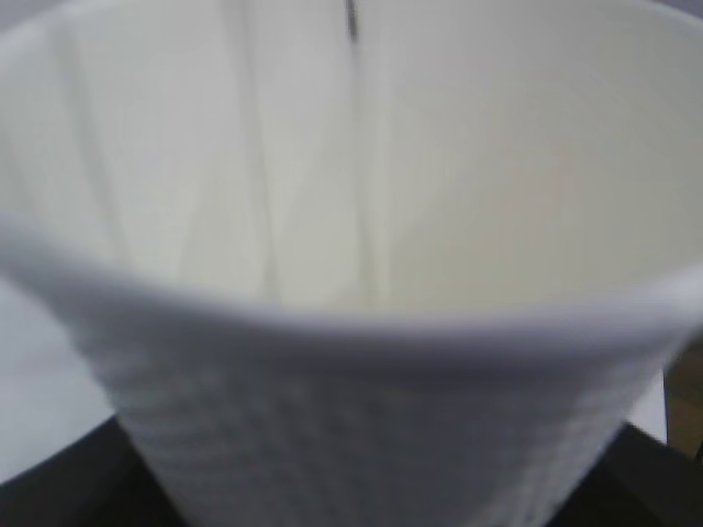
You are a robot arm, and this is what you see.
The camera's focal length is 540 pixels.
Query: need distance the spot at pixel x=4, y=457 to the spot at pixel x=53, y=415
Answer in centimeters.
Result: 2.9 centimetres
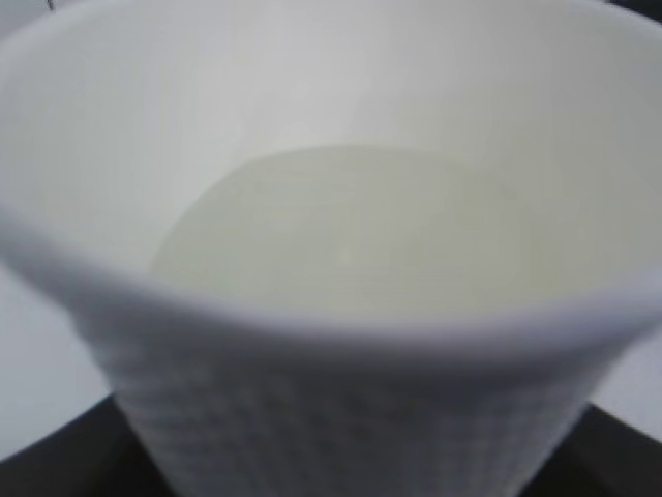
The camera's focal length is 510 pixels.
Query: need distance the spot at pixel x=1, y=415 to the spot at pixel x=30, y=316
Answer in centimeters.
Result: 7.8 centimetres
